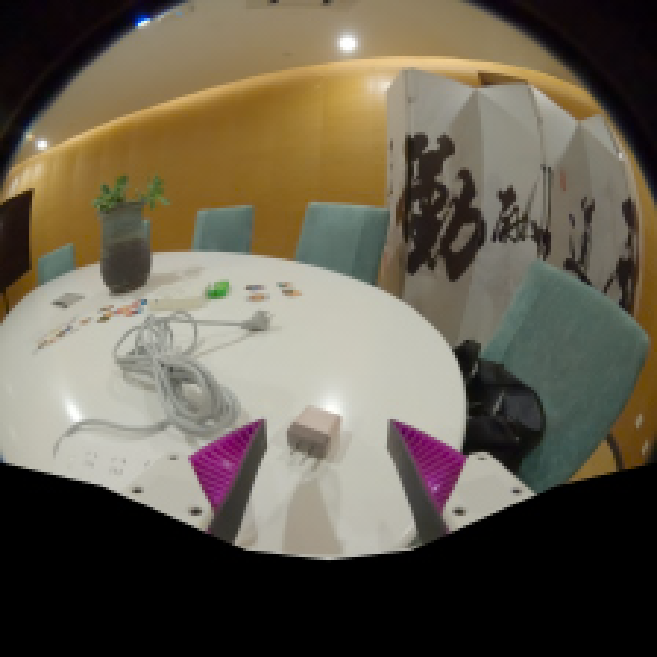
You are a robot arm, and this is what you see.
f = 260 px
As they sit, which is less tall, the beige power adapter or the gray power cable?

The beige power adapter.

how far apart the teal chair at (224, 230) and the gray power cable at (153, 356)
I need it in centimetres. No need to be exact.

Approx. 147 cm.

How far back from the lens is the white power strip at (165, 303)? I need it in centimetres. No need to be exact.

Approx. 51 cm.

